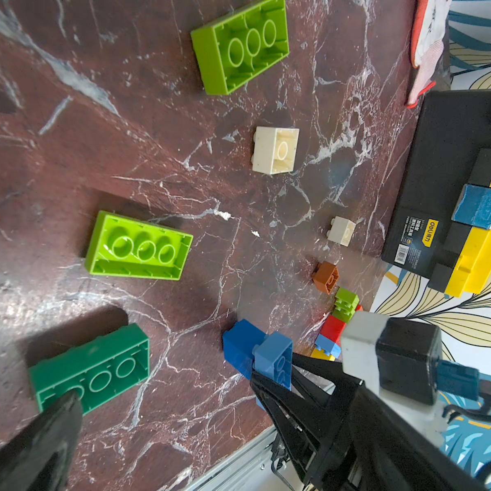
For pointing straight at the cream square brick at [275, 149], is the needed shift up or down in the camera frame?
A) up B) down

A

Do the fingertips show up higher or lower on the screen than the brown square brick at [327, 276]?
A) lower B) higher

A

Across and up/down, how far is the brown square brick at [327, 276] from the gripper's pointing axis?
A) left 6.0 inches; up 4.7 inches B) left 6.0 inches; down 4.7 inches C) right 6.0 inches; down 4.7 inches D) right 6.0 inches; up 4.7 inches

C

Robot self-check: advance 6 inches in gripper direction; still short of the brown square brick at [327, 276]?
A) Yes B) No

A

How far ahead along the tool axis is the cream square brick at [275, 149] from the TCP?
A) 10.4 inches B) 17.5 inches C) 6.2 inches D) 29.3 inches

C

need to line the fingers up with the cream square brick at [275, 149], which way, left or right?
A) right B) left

A

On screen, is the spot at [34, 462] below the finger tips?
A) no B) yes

B

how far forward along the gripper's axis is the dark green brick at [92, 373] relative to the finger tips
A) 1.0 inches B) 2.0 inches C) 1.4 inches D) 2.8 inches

B

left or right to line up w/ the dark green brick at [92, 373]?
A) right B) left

B

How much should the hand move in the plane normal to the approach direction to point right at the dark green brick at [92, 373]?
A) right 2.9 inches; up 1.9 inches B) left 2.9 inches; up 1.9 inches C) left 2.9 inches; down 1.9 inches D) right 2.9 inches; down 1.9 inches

C

